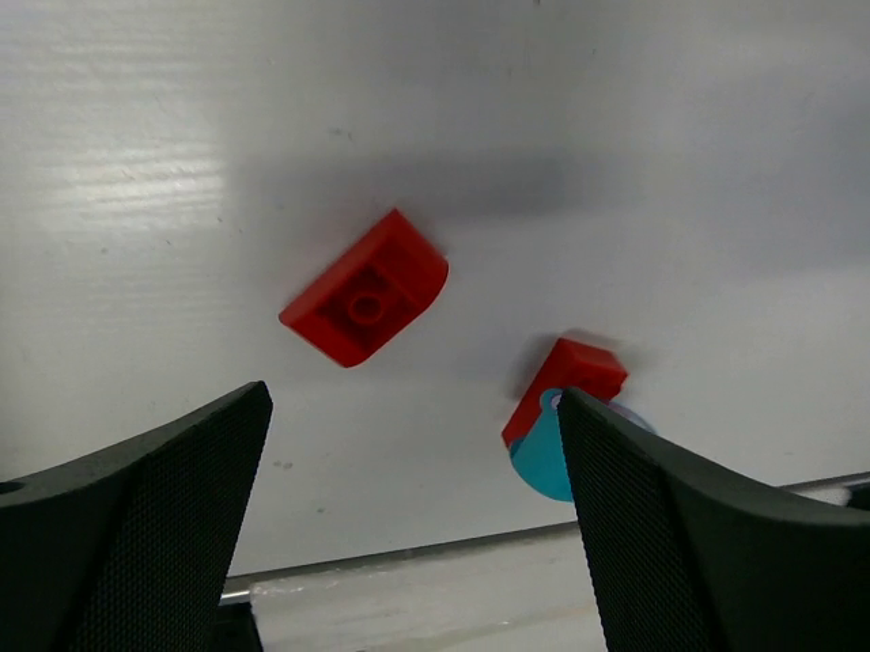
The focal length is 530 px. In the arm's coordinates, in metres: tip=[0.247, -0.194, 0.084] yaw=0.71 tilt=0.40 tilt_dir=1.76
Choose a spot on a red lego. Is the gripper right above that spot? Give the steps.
Red lego: pixel (390, 275)
Where the gripper would land: (387, 300)
Gap right in the image ≈ 0.001 m
Gap up in the image ≈ 0.011 m
Image right, in the arm's axes = (cos(yaw), sin(yaw)) = (cos(0.71), sin(0.71)) = (0.758, 0.652)
Image up, in the arm's axes = (-sin(yaw), cos(yaw)) = (-0.652, 0.758)
Move = gap right * image right + gap up * image up = 0.001 * (0.758, 0.652) + 0.011 * (-0.652, 0.758) = (-0.006, 0.009) m
New position = tip + move = (0.247, -0.194) + (-0.006, 0.009) = (0.241, -0.185) m
Length of the move = sqrt((-0.006)^2 + 0.009^2) = 0.011 m
Lined up (within 0.02 m)? 0.011 < 0.02, so yes
